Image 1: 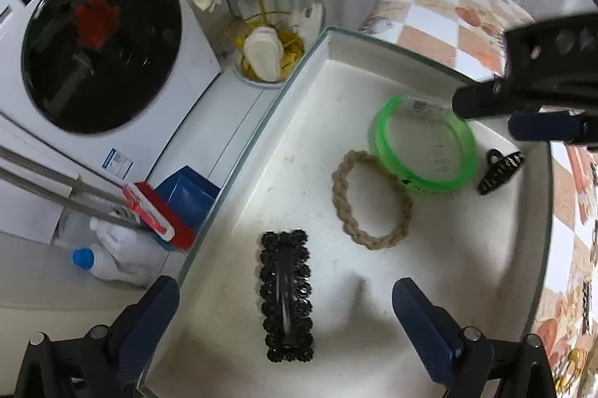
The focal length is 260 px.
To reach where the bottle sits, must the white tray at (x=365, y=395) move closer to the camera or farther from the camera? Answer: farther
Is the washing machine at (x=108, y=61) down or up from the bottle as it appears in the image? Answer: up
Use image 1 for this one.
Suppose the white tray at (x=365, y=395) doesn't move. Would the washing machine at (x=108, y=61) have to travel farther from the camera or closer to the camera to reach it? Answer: closer
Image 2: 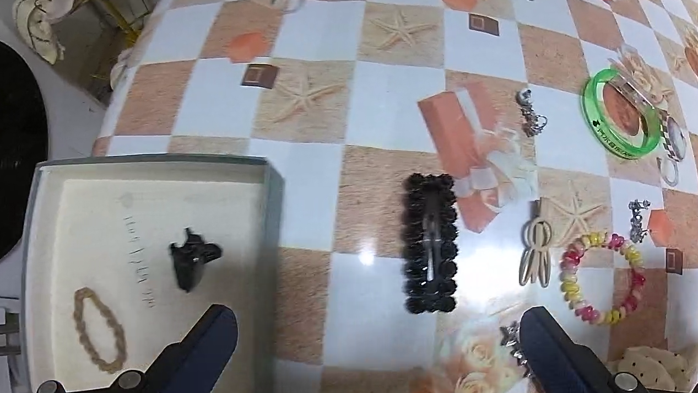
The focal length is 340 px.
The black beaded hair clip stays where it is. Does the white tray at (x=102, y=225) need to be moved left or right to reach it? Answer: right
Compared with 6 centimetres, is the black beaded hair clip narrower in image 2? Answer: Yes.
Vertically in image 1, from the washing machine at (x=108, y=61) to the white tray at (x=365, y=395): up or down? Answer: down
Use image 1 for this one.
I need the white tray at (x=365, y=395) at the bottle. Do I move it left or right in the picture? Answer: left
